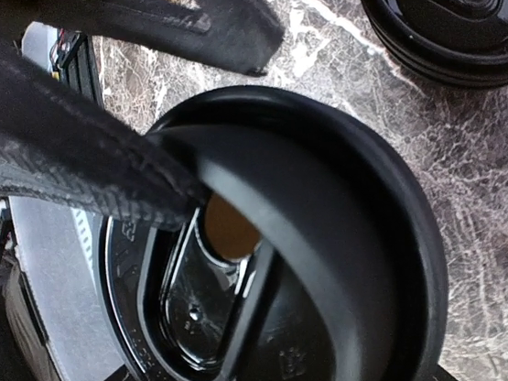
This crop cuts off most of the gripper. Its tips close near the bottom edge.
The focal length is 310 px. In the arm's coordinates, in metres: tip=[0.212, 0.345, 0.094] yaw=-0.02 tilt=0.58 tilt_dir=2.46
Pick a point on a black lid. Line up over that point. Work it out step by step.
Black lid: at (471, 38)
Going straight down, the gripper lands at: (349, 289)
Error right in the picture ≈ 0.062 m
Error up in the picture ≈ 0.117 m
Picture right, in the arm's axes = (cos(yaw), sin(yaw)) = (cos(-0.02), sin(-0.02)) = (1.000, -0.020)
Picture up, in the arm's axes = (-sin(yaw), cos(yaw)) = (0.020, 1.000)
Move = error right × picture right + error up × picture up = 0.062 × (1.000, -0.020) + 0.117 × (0.020, 1.000) = (0.064, 0.116) m
Goal = tip + move = (0.212, 0.345) + (0.064, 0.116) = (0.276, 0.461) m
Length of the move = √(0.064² + 0.116²) = 0.132 m
Lined up before moving (within 0.02 m)? 0.132 ≥ 0.02, so no
